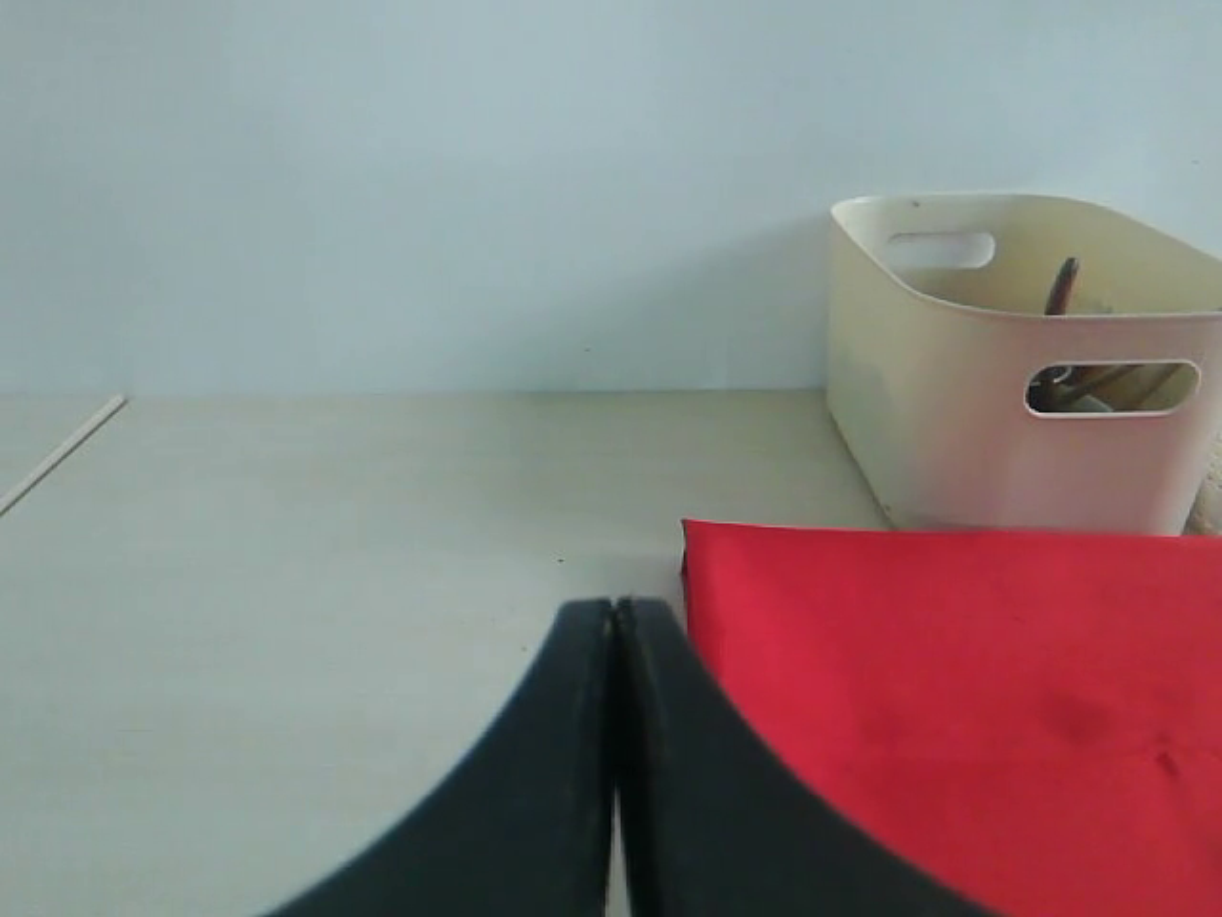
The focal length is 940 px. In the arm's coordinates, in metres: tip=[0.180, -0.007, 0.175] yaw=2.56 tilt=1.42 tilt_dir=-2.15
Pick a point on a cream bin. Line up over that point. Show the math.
Cream bin: pixel (1012, 375)
Going straight down, the gripper lands: below the image
Error right in the image ~ 0.184 m
Error up in the image ~ 0.296 m
Image right, in the arm's axes = (cos(yaw), sin(yaw)) = (cos(2.56), sin(2.56)) = (-0.836, 0.549)
Image up, in the arm's axes = (-sin(yaw), cos(yaw)) = (-0.549, -0.836)
Move = error right * image right + error up * image up = 0.184 * (-0.836, 0.549) + 0.296 * (-0.549, -0.836) = (-0.316, -0.146) m
Goal = tip + move = (0.180, -0.007) + (-0.316, -0.146) = (-0.136, -0.153) m
Distance to move = sqrt((-0.316)**2 + (-0.146)**2) = 0.348 m
Lined up before moving (within 0.02 m)? 0.348 >= 0.02, so no
